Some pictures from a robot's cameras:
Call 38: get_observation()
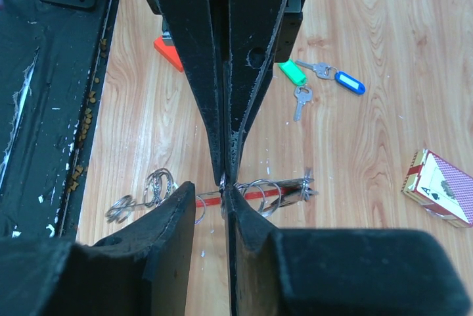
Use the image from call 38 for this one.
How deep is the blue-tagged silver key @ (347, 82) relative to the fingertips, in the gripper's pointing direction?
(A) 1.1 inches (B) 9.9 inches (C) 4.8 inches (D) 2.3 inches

B

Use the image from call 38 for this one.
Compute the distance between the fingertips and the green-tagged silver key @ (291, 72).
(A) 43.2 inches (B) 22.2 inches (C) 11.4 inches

C

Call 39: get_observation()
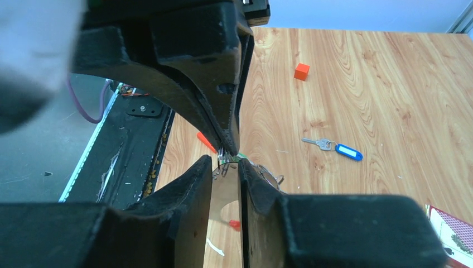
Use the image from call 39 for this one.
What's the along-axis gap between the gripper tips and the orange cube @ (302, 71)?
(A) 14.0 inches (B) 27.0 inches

A

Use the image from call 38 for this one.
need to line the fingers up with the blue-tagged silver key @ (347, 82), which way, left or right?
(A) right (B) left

A

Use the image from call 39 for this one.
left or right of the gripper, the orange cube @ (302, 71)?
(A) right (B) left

A

